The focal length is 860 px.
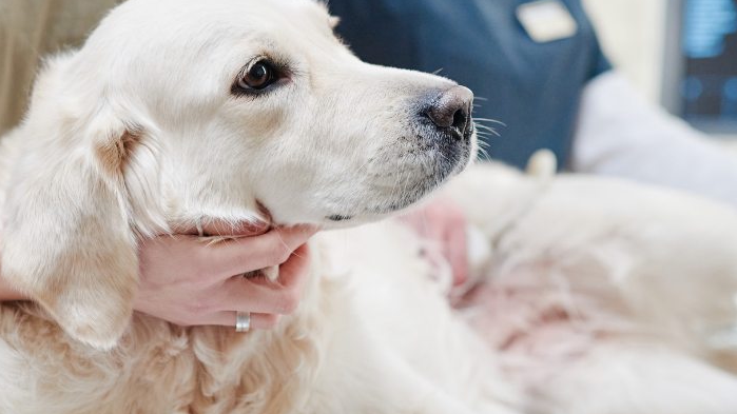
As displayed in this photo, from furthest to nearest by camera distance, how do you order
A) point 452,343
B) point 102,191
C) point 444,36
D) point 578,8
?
point 578,8
point 444,36
point 452,343
point 102,191

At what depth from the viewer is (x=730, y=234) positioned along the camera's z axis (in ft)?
4.09

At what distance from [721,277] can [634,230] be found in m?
0.13

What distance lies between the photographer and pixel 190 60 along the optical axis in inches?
27.6

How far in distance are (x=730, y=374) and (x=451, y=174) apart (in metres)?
0.69

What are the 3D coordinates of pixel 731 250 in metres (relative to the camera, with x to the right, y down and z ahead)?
(0.49, 0.06, 1.24)

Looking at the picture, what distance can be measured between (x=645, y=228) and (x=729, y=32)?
96 centimetres

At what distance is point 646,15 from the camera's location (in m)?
2.58

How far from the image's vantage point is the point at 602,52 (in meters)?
1.69

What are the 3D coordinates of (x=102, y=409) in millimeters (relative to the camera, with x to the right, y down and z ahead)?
(-222, 169, 705)

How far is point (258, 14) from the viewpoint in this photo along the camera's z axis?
724mm

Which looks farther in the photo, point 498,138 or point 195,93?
point 498,138

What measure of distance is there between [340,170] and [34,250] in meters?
0.24

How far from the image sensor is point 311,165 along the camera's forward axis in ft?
2.26

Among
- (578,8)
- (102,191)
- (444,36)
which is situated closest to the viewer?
(102,191)

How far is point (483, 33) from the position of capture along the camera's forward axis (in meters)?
1.38

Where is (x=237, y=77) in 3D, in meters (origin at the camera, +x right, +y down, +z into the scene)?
(-0.11, -0.11, 0.70)

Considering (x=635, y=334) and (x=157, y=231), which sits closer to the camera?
(x=157, y=231)

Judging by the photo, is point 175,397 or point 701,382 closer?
point 175,397

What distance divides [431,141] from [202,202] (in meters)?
0.20

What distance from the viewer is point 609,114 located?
1.63 meters

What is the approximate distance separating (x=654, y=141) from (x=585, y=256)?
1.48ft

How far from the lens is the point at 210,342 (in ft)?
2.41
